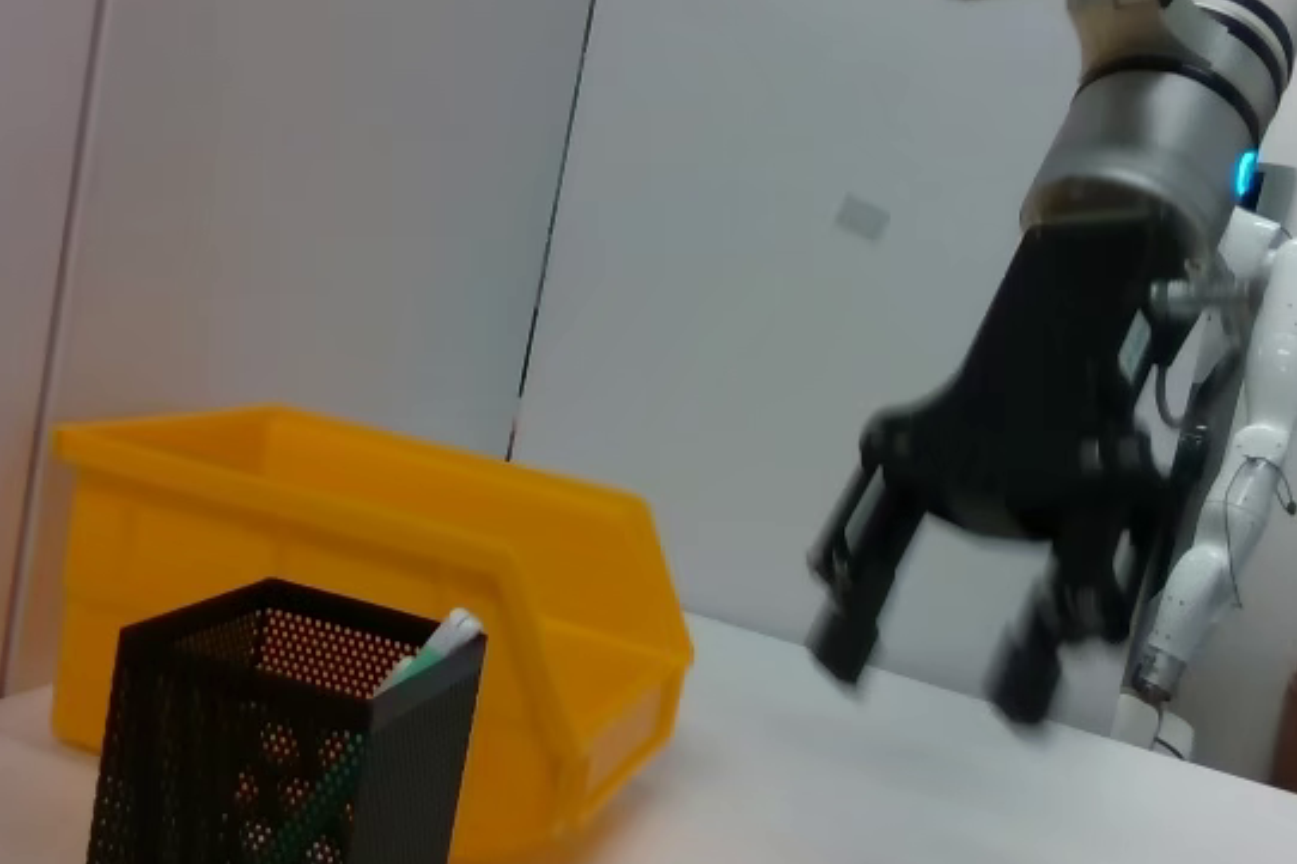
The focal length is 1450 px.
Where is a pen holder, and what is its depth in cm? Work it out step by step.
Location: (269, 802)
Opposite edges: (99, 761), (456, 815)
Size in the image = sqrt((456 - 99)^2 + (815 - 761)^2) = 361 px
True size ≈ 9.7 cm
Depth = focal length * true size / size in the image = 1450 * 9.7 / 361 = 39.0 cm
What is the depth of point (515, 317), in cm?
91.4
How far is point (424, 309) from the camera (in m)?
0.807
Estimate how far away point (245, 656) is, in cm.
42.2
